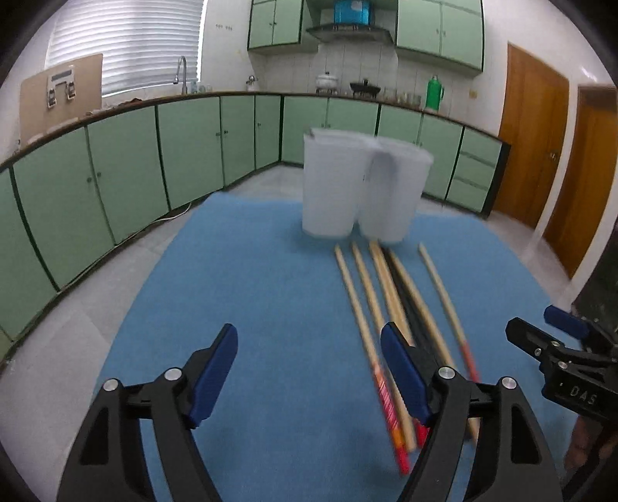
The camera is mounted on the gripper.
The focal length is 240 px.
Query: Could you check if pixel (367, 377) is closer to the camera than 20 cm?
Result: yes
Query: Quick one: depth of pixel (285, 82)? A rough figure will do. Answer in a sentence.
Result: Its depth is about 219 cm.
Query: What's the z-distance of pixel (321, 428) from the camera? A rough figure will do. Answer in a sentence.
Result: The depth is 13 cm.
